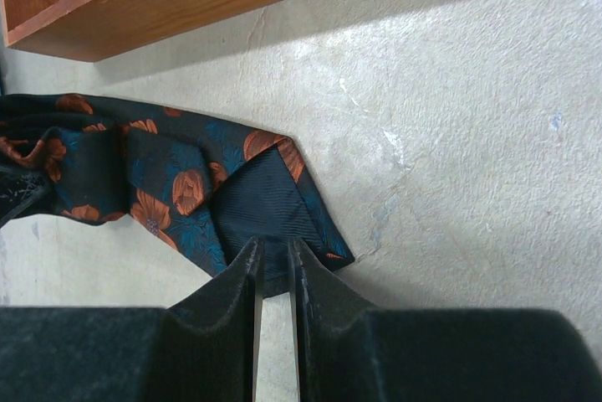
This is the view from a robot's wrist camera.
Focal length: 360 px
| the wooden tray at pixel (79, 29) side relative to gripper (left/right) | left |
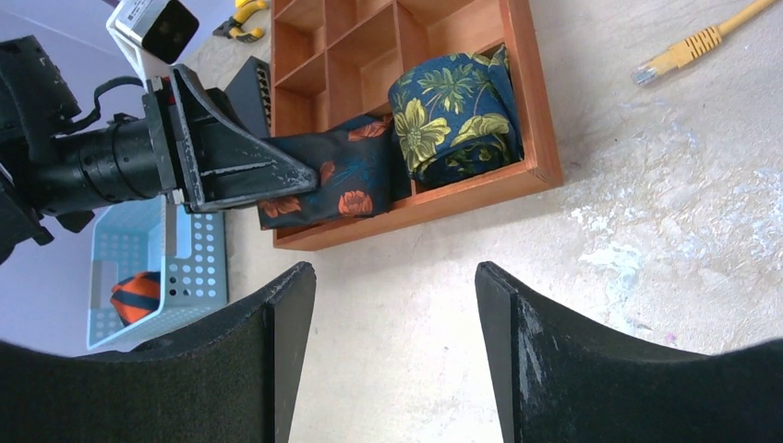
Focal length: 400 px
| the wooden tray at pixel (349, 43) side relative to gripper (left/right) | left |
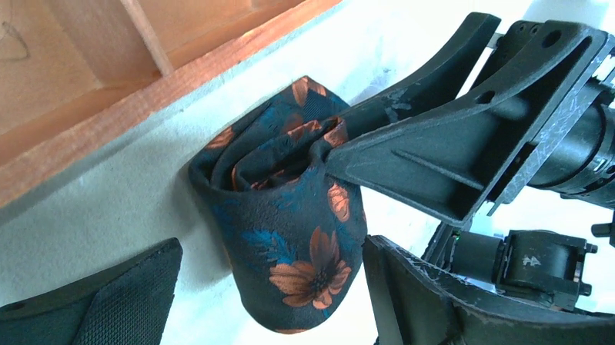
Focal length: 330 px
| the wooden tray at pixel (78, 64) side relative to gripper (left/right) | left |
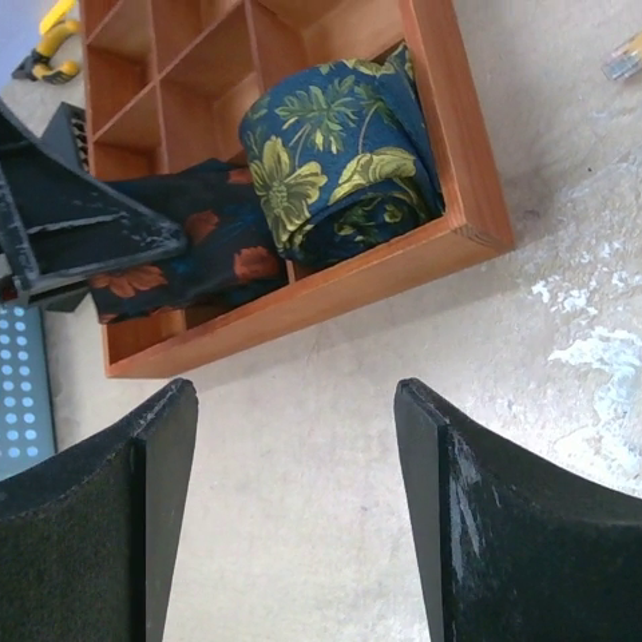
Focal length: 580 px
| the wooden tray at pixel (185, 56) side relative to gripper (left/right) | left |
